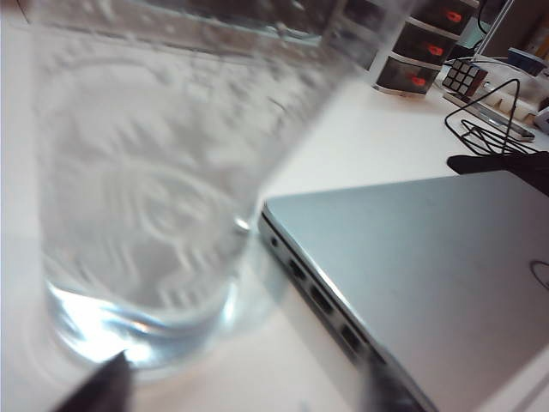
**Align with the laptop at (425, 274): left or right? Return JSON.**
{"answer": "right"}

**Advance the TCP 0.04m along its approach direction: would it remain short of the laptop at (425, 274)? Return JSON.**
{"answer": true}

